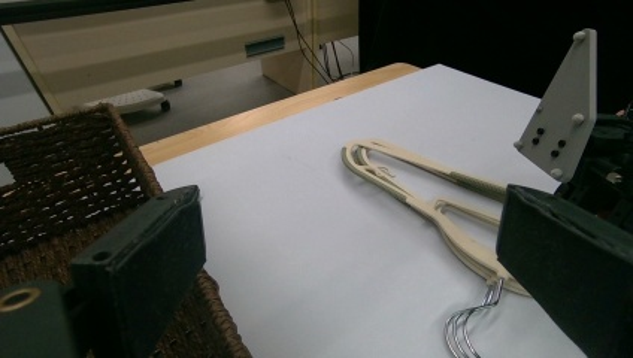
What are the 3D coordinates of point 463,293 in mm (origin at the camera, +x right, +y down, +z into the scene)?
(125, 98, 275)

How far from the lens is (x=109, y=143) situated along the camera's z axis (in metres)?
0.32

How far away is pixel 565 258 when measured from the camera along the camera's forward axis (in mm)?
70

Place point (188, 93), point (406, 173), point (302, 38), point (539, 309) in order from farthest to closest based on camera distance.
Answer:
point (188, 93)
point (302, 38)
point (406, 173)
point (539, 309)

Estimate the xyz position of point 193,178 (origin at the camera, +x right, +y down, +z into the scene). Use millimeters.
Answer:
(-153, 0, 402)

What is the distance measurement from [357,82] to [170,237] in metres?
0.64

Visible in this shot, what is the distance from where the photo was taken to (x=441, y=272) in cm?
29.1

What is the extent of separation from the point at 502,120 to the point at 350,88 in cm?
27.7

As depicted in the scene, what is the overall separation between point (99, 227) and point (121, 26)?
1.13 meters

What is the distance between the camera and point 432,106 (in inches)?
21.30

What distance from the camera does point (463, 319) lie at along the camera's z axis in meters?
0.26

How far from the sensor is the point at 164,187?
1.277 ft

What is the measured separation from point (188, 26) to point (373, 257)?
4.366 feet

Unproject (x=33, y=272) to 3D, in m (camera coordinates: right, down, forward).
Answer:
(-0.255, 0.085, 0.289)

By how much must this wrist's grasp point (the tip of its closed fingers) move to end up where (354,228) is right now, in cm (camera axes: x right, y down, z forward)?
(2.9, 4.5, 22.0)

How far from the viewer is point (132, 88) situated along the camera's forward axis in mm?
1288

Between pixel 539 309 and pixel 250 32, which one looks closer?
pixel 539 309

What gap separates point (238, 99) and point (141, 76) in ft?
2.12

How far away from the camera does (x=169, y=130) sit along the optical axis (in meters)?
1.63

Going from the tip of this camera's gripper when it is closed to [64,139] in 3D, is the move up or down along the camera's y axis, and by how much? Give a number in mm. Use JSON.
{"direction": "up", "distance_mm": 43}

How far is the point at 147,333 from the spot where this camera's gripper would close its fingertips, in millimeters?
70

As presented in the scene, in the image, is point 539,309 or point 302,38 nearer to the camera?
point 539,309

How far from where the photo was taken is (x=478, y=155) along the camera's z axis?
0.43 meters

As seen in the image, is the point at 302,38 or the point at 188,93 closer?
the point at 302,38

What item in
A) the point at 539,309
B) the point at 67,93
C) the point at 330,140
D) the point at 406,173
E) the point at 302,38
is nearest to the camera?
the point at 539,309

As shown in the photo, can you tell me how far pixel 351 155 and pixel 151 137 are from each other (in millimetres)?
1445

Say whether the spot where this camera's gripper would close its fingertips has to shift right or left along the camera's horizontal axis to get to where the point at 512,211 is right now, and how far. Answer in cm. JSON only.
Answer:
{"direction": "right", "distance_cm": 4.2}
